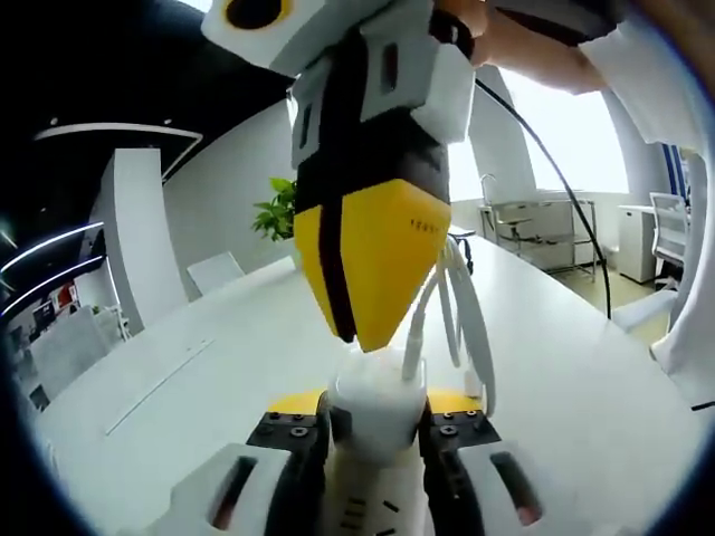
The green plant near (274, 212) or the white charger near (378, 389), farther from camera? the green plant
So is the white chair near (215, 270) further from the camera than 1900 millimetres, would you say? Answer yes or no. no
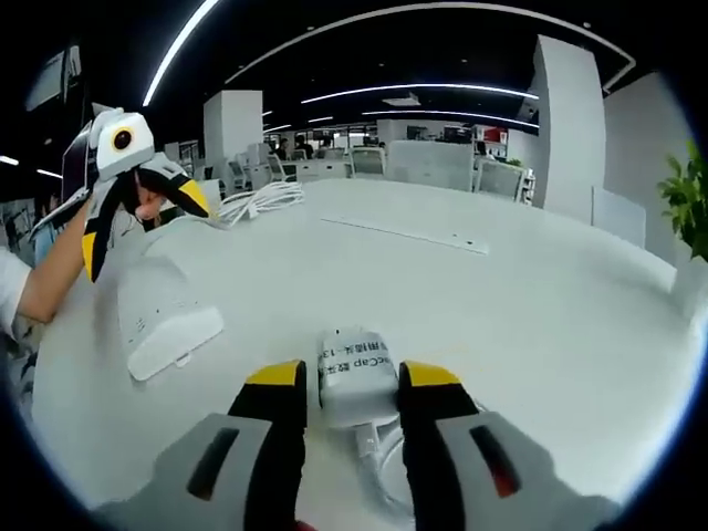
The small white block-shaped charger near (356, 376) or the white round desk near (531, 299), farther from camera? the white round desk
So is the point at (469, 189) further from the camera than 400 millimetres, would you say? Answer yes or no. yes
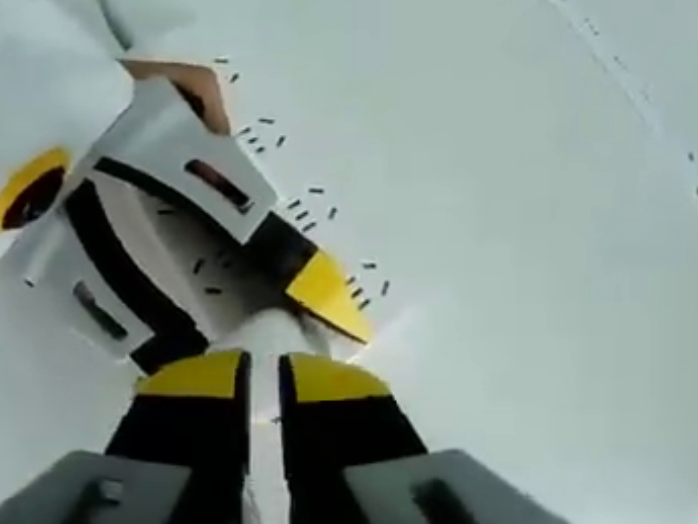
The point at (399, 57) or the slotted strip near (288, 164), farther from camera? the point at (399, 57)
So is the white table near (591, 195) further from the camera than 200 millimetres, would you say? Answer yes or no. yes
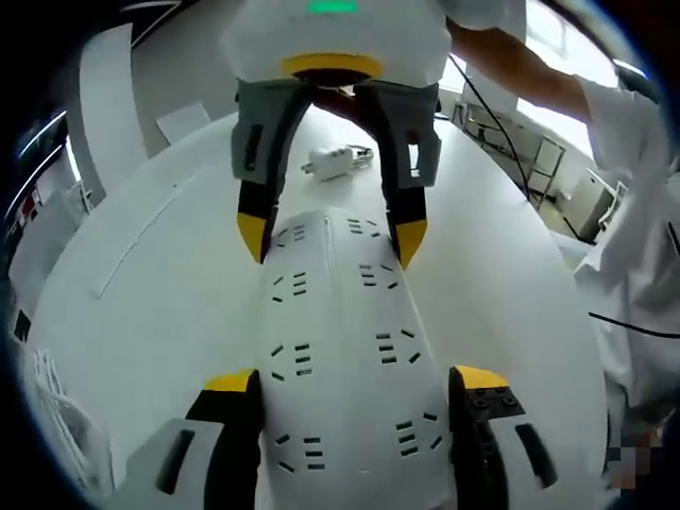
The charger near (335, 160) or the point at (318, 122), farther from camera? the point at (318, 122)
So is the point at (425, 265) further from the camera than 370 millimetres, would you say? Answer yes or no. no
